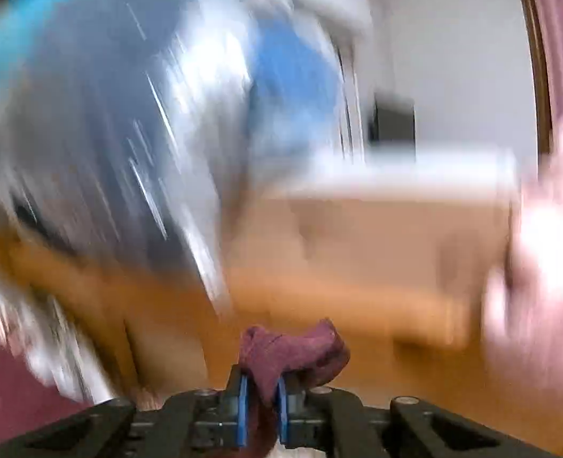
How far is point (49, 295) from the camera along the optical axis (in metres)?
0.424

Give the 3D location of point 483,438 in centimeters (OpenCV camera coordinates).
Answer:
(4.2, 4.1, 6.4)

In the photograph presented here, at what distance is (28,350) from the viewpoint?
35.4cm

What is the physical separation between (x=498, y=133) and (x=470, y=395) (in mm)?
2407

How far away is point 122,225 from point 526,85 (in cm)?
250.6

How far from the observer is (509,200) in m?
0.160

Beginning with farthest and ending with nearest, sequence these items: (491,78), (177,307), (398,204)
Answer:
(491,78), (177,307), (398,204)

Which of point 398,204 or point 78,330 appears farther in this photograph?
point 78,330

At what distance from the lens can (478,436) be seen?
0.215 ft

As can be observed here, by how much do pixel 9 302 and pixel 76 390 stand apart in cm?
15.2

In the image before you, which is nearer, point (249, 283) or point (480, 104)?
point (249, 283)

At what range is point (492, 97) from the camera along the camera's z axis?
2.089m

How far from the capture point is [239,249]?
255 mm

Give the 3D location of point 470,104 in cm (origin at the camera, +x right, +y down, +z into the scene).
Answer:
(116.6, -79.8, 218.5)

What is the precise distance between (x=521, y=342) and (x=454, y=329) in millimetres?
32

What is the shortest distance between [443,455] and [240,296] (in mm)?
180

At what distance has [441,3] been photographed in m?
2.131

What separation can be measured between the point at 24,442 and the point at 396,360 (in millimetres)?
164

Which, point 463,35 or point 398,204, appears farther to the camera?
point 463,35

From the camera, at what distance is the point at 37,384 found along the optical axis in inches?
12.66

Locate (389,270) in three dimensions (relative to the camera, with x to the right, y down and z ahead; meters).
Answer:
(0.056, 0.021, 0.201)

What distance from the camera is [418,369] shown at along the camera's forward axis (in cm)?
17.4

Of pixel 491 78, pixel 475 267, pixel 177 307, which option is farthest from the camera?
pixel 491 78
